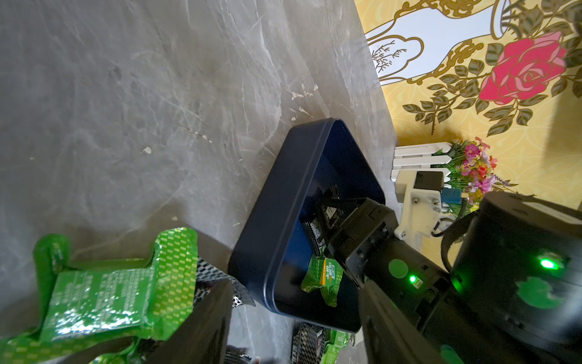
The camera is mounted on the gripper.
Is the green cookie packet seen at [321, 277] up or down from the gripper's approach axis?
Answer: down
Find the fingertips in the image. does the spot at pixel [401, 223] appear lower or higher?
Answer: higher
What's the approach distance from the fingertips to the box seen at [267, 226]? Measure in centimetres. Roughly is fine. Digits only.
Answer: 8
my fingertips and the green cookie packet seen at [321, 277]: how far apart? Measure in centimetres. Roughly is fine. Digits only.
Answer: 18
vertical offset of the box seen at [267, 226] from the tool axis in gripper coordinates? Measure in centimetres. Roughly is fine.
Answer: down: 3
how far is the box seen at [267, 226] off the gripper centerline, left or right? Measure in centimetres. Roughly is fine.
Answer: left: 2
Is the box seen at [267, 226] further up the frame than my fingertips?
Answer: yes
